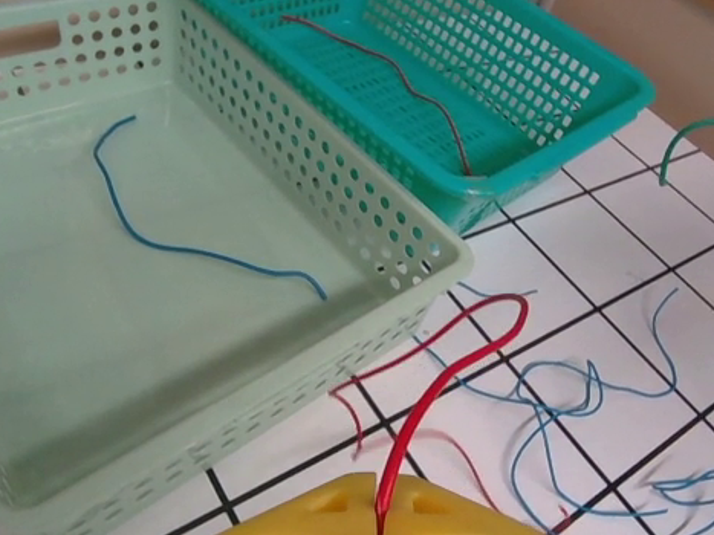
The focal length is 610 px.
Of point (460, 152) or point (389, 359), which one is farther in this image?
point (460, 152)

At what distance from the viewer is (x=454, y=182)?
0.339 metres

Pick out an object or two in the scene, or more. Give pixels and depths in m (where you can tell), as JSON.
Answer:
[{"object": "pale green plastic basket", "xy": [346, 207], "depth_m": 0.405}, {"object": "reddish dark wire", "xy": [412, 89]}, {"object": "curly blue wire", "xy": [193, 251]}, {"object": "thin red wire", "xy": [444, 375]}]

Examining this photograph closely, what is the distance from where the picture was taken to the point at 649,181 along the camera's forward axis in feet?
1.890

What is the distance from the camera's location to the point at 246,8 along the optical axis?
1.829 feet

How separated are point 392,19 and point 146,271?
1.264 feet

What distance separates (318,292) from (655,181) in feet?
1.230

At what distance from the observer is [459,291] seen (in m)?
0.431

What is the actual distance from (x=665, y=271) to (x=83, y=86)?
487 millimetres

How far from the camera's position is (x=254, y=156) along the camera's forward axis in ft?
1.537

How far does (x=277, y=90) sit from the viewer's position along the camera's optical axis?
41.4cm

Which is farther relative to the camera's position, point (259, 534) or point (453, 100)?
point (453, 100)

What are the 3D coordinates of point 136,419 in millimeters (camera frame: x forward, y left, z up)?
(321, 117, -81)

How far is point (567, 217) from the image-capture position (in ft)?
1.679

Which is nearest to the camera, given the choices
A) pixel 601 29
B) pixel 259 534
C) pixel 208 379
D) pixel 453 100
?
pixel 259 534

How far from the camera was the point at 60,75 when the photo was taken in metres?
0.455

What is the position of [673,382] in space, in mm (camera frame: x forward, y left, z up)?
(414, -222, -81)

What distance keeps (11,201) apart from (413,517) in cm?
40.8
